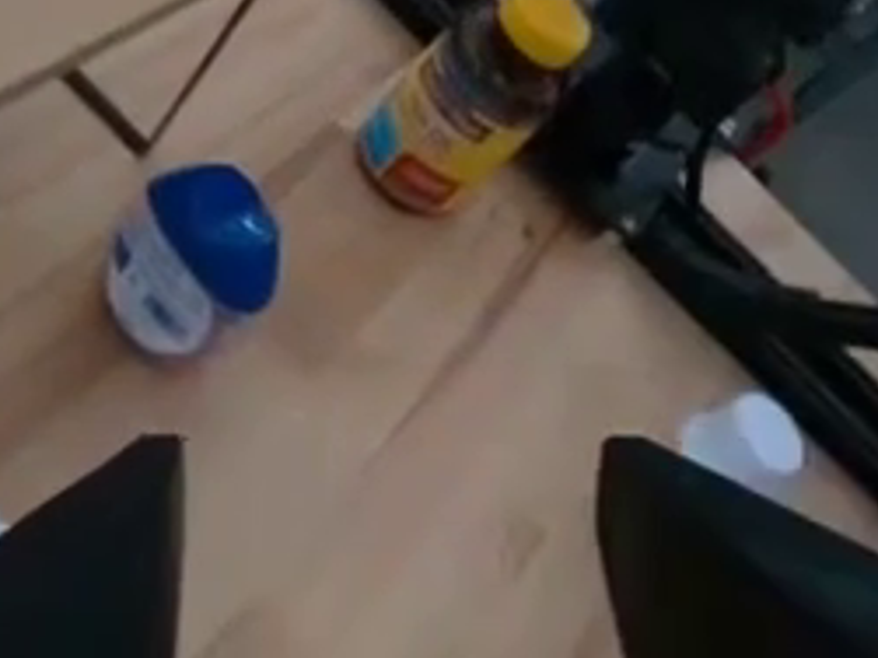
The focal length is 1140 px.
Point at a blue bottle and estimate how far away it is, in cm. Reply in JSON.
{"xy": [194, 271], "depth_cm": 45.2}
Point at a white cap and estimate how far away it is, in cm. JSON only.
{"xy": [746, 442], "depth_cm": 54.3}
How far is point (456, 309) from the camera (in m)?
0.63
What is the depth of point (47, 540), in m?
0.08
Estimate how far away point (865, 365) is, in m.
0.79
